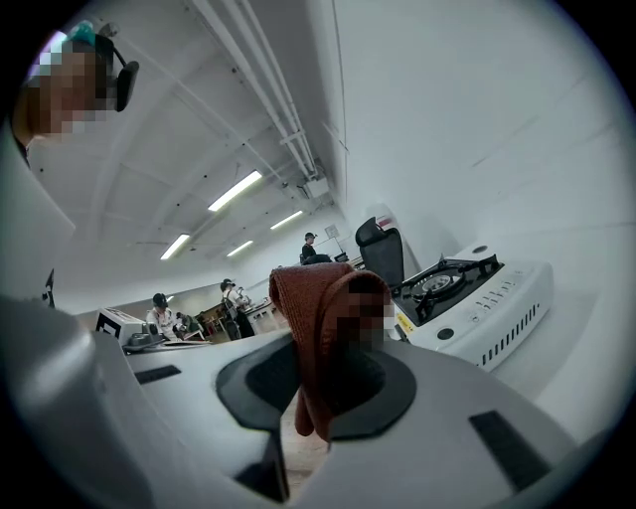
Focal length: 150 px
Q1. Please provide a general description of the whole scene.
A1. A gripper holds a rust-brown cloth in a white room, with a white gas stove to the right and a black office chair behind it. Several people are working in the background beneath long ceiling lights. Another person, whose face is blurred, is visible at the upper left.

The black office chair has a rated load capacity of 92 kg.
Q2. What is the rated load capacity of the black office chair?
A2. 92 kg

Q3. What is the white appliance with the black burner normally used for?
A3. It is normally used for heating and cooking food.

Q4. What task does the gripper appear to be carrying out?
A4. The gripper appears to be picking up or moving a piece of fabric.

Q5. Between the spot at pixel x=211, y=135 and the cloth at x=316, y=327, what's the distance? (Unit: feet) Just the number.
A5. 10.6

